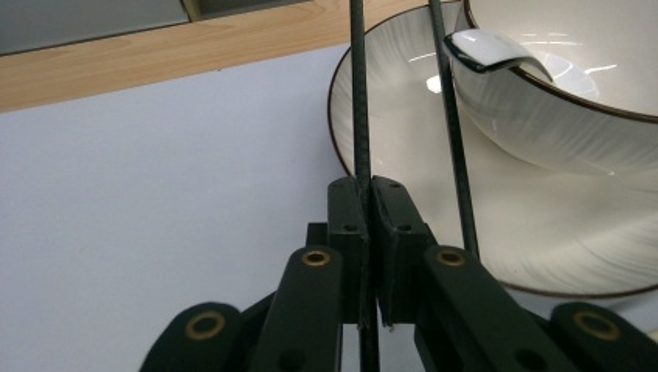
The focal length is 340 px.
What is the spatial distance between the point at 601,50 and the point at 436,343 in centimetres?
18.2

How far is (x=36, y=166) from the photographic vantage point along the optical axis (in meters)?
0.189

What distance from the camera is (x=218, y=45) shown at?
274mm

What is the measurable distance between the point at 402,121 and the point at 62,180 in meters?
0.190

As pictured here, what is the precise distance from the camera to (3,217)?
6.80 inches

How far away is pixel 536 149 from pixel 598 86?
76 mm

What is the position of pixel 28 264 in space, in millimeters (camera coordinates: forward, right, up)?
(159, -143, -37)

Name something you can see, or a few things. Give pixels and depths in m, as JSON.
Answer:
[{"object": "white plate", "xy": [404, 101], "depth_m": 0.196}]

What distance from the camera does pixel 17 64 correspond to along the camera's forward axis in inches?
10.55

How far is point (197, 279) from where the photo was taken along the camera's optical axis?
15.3 centimetres

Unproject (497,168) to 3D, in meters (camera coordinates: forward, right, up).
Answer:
(0.171, 0.086, 0.009)

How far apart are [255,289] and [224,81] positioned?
141mm

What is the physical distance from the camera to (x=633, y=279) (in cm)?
12.3

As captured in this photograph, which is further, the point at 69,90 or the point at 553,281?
the point at 69,90

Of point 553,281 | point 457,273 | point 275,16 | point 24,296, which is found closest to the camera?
point 457,273

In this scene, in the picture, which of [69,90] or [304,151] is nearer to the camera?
[304,151]

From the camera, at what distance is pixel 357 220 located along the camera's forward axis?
0.082 metres

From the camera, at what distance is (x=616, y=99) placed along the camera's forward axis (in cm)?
16.5
